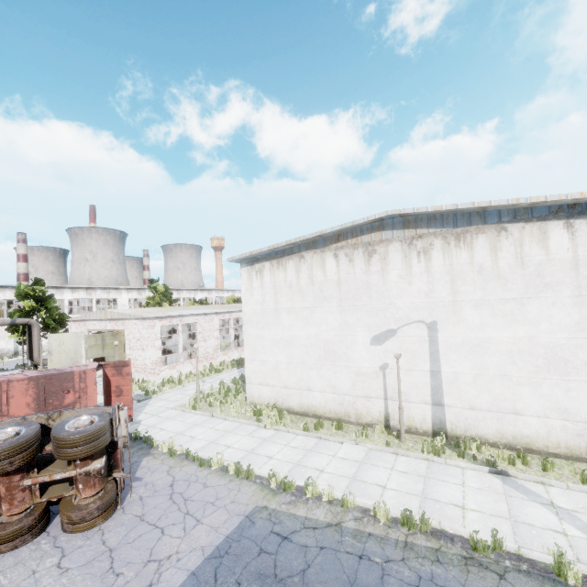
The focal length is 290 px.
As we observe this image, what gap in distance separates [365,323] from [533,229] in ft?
21.9

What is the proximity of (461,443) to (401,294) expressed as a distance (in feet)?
18.4

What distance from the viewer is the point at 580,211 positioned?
30.6 ft

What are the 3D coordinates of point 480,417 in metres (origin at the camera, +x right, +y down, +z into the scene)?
(6.78, 4.52, 10.66)

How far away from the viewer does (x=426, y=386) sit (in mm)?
11539

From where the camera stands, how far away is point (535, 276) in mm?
9891

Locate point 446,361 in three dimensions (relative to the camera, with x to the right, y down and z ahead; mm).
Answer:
(5829, 2608, 11203)

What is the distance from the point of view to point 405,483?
873 centimetres

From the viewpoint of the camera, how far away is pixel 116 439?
8.25 metres

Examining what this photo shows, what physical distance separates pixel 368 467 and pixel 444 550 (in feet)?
11.2

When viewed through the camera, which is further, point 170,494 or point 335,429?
point 335,429

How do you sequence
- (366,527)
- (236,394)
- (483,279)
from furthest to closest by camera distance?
(236,394) → (483,279) → (366,527)

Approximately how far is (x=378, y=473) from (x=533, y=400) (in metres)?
5.84

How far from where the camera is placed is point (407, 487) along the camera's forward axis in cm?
855

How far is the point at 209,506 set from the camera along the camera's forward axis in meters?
8.17

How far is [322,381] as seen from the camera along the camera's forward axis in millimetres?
13750

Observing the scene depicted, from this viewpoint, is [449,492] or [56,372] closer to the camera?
[449,492]

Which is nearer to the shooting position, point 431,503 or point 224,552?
point 224,552

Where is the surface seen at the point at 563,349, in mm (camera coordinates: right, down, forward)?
(8772, 1832, 9531)

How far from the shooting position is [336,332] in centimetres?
1341

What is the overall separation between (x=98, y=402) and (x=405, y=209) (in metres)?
20.5

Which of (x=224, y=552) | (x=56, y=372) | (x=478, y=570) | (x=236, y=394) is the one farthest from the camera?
(x=236, y=394)

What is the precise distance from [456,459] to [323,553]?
5864 millimetres
